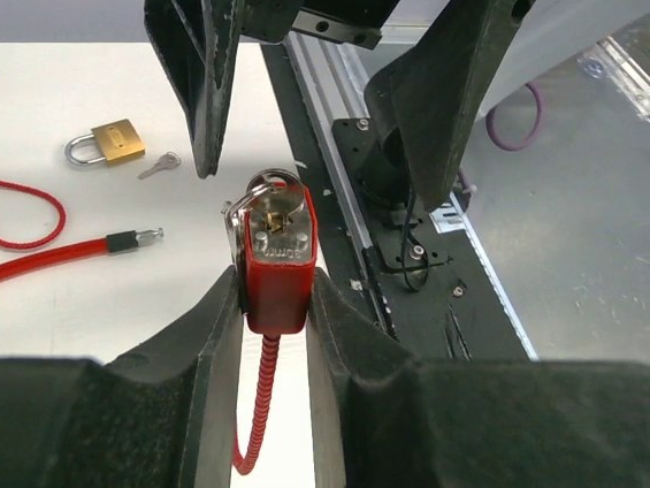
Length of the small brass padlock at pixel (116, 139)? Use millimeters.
Roughly 72 millimeters

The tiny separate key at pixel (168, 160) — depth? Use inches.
Roughly 18.3 inches

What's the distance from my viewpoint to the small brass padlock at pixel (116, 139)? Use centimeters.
Roughly 45.2 centimeters

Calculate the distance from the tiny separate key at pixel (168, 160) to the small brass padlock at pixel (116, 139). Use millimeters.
Roughly 55 millimeters

